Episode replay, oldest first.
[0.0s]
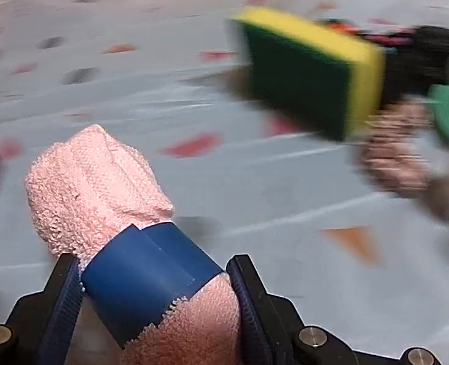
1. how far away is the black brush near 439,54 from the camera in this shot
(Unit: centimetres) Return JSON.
{"estimate_cm": 26.7}
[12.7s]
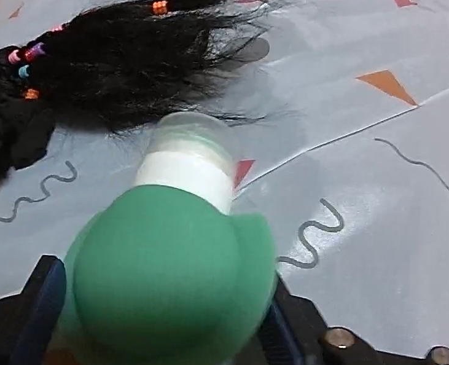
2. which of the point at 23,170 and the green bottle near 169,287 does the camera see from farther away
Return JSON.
{"estimate": "point at 23,170"}
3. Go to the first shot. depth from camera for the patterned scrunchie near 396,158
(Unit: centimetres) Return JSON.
{"estimate_cm": 22.5}
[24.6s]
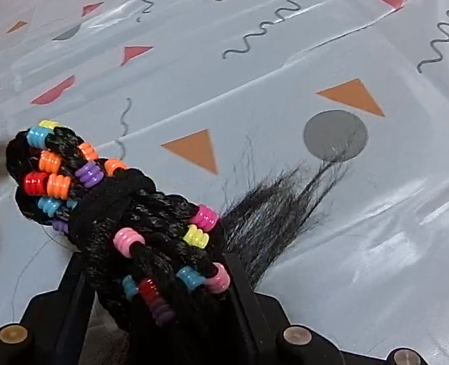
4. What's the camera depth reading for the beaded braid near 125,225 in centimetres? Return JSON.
{"estimate_cm": 10.3}
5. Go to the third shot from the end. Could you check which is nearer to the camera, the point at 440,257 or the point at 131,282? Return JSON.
{"estimate": "point at 131,282"}
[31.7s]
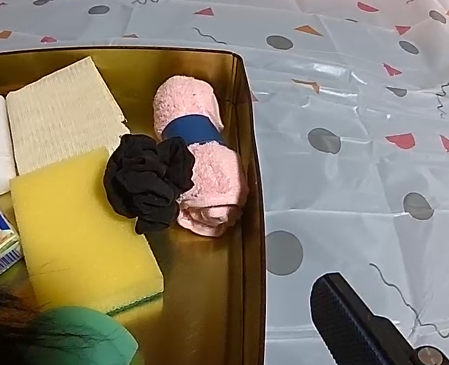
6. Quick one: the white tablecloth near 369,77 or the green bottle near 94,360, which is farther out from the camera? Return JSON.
{"estimate": "white tablecloth"}
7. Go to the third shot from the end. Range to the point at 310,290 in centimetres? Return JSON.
{"estimate_cm": 12.3}
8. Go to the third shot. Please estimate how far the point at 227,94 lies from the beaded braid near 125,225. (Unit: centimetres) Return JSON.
{"estimate_cm": 12.3}
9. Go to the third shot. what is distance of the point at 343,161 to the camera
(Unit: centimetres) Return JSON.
{"estimate_cm": 16.2}
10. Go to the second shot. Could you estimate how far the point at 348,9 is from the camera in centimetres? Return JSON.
{"estimate_cm": 22.8}
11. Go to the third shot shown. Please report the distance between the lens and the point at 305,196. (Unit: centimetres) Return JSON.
{"estimate_cm": 15.7}
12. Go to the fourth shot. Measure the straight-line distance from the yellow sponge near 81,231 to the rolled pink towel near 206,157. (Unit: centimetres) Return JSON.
{"estimate_cm": 8.8}
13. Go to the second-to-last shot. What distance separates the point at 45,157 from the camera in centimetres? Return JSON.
{"estimate_cm": 10.6}
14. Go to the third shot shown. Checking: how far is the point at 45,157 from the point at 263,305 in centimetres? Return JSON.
{"estimate_cm": 7.7}
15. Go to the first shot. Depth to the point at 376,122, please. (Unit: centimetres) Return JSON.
{"estimate_cm": 23.1}
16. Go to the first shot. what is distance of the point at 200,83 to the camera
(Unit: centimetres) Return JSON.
{"estimate_cm": 31.9}
